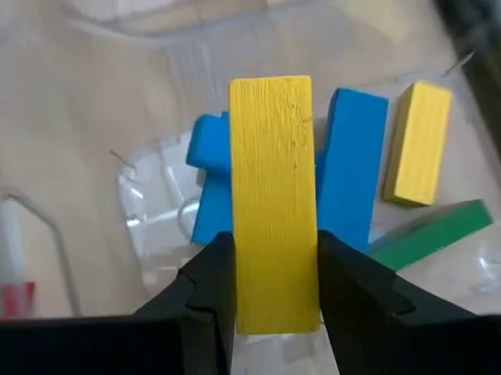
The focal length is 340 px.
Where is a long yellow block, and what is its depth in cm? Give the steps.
Position in the image: (418, 142)
Endpoints: (407, 203), (429, 83)
Size in the image = √((429 − 407)² + (203 − 83)²) = 122 px
Actual size ≈ 7.5 cm
Depth = focal length × actual size ÷ size in the image = 340 × 7.5 ÷ 122 = 20.9 cm
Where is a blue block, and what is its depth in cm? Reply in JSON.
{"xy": [349, 166], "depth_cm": 17.9}
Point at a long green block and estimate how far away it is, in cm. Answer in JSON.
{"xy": [444, 227], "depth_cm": 18.2}
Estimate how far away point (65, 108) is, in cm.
20.6
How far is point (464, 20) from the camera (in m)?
0.227
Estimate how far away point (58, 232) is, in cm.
19.5
